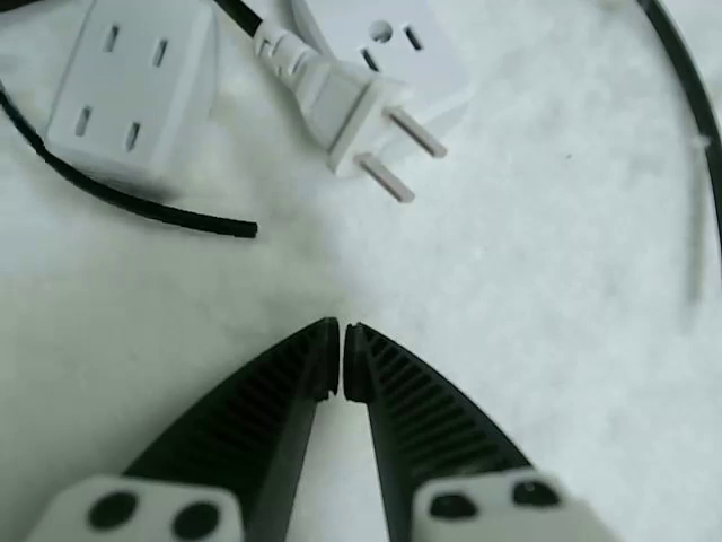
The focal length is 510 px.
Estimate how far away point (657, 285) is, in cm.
13.7
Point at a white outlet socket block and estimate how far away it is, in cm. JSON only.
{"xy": [137, 95], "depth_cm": 12.0}
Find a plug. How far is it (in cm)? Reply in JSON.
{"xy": [352, 106], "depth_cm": 12.0}
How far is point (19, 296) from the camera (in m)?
0.132
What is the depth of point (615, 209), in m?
0.138
